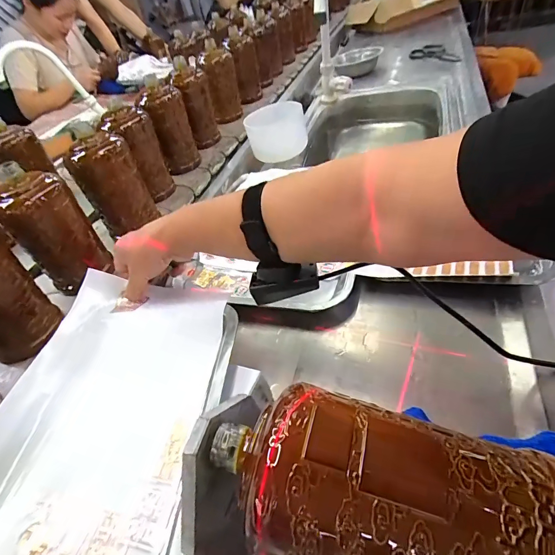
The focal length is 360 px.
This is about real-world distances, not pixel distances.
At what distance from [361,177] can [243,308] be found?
23.6 centimetres

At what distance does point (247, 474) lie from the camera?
0.645 ft

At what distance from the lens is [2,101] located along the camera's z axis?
1454mm

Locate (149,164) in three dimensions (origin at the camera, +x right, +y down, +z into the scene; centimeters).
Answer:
(-22.4, -19.8, 63.1)

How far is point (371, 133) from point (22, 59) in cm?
142.0

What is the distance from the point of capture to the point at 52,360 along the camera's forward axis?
0.379m

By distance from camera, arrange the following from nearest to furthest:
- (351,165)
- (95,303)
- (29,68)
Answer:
(351,165)
(95,303)
(29,68)

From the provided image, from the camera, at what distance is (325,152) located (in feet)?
3.471

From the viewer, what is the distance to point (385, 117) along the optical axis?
101.0 centimetres

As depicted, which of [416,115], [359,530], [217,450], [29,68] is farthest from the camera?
[29,68]

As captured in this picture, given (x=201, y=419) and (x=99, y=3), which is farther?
(x=99, y=3)

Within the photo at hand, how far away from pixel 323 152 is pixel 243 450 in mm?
980

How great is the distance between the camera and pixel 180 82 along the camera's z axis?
0.765 meters

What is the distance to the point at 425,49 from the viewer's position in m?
1.104

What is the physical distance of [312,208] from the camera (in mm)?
293

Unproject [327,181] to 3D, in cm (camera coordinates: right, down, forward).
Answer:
(3.9, -7.6, 28.4)

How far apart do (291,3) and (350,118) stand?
0.719 meters

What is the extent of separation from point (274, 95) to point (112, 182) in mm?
700

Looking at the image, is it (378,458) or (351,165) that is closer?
(378,458)

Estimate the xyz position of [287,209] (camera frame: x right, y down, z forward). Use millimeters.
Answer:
(9, -57, 305)

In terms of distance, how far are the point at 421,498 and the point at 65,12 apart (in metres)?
1.918

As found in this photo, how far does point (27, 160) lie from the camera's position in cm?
69.0

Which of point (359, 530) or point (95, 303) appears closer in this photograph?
point (359, 530)
